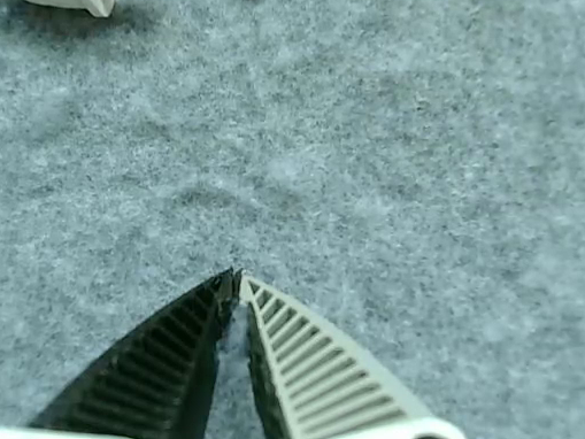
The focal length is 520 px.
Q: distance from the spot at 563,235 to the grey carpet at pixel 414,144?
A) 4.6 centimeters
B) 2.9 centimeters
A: A)
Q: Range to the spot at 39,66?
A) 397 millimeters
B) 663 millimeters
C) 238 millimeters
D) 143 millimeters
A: D)
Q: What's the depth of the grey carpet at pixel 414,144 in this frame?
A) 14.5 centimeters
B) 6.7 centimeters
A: A)
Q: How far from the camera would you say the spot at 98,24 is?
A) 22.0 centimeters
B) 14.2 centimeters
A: B)
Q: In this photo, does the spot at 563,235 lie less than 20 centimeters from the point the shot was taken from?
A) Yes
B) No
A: A)
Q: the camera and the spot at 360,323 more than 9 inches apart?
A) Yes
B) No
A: B)
